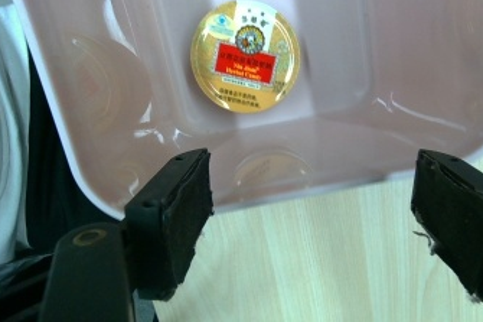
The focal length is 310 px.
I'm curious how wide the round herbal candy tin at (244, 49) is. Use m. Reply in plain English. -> The width of the round herbal candy tin at (244, 49) is 0.068m.
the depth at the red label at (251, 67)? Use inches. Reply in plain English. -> From where the picture was taken, the red label at (251, 67) is about 7.8in away.
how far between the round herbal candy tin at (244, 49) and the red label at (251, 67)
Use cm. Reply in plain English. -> Measured point to point, the round herbal candy tin at (244, 49) and the red label at (251, 67) are 1.1cm apart.
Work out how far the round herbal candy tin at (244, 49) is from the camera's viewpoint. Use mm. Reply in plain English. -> From the viewpoint of this photo, the round herbal candy tin at (244, 49) is 195mm away.
